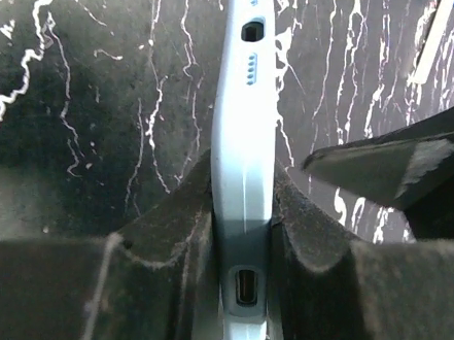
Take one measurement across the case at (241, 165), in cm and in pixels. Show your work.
Real size ≈ 1.2 cm
Edges: (211, 164), (272, 167)
Apparent size = sqrt((272 - 211)^2 + (167 - 164)^2) = 61 px
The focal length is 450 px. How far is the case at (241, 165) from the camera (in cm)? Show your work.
Distance = focal length * real size / apparent size = 450 * 1.2 / 61 = 8.9 cm
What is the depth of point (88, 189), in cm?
18.6
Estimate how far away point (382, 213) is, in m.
0.477
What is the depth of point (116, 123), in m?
0.191
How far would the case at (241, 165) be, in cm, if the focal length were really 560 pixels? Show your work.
Distance = focal length * real size / apparent size = 560 * 1.2 / 61 = 11.0 cm
